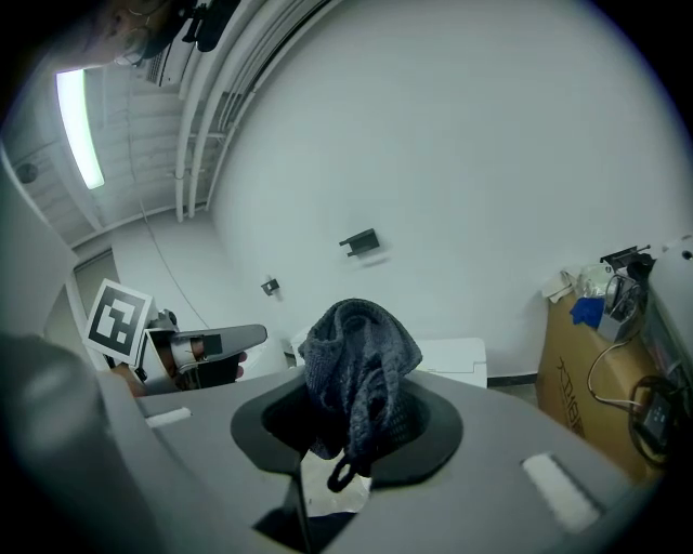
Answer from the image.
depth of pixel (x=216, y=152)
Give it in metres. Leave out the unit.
1.3
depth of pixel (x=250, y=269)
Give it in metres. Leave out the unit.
1.8
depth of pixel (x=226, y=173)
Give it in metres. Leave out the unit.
1.4
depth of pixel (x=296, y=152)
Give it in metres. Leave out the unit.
0.8
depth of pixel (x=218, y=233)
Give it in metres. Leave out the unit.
2.1
